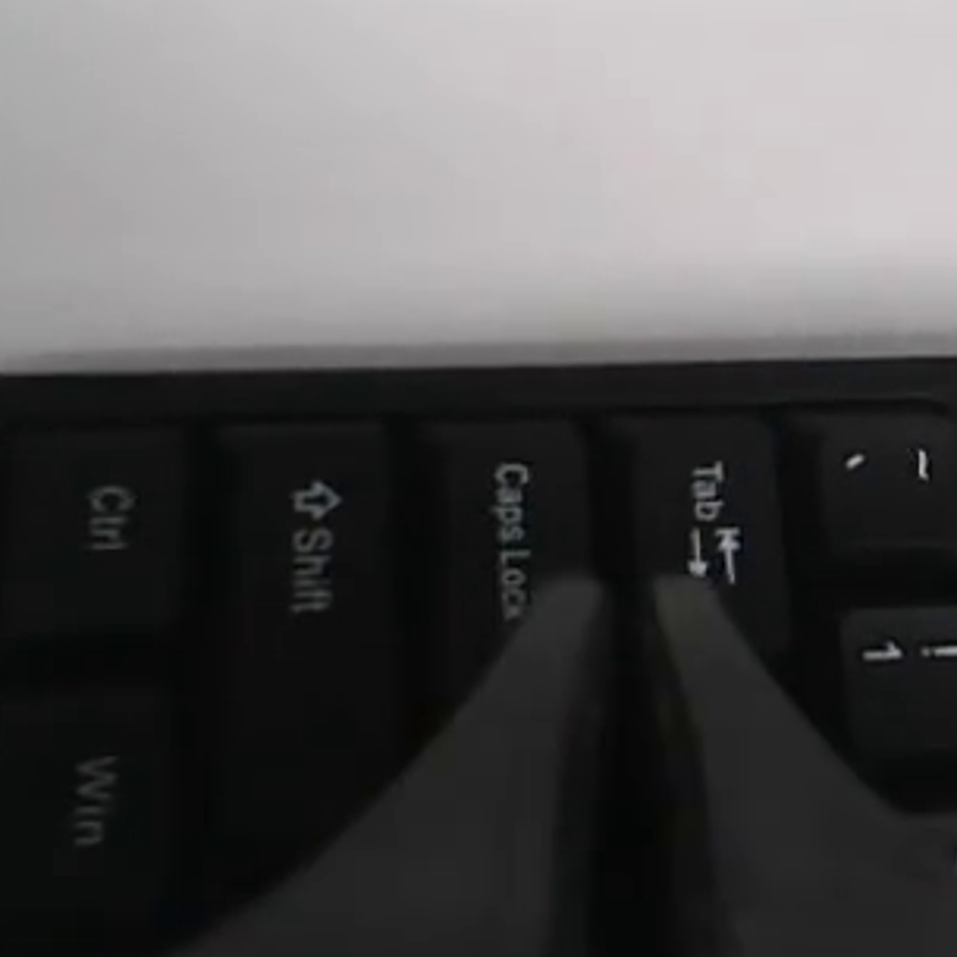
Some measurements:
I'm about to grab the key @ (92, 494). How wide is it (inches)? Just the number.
0.6

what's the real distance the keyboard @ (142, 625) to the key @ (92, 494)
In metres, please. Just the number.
0.014

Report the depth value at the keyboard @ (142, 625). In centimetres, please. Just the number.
14.1

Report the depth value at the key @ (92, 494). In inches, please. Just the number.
5.7

